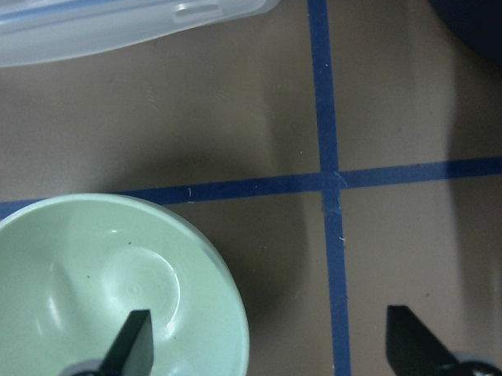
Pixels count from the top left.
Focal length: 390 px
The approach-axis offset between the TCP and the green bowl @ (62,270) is 5.9 cm.
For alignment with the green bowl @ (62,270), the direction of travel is left.
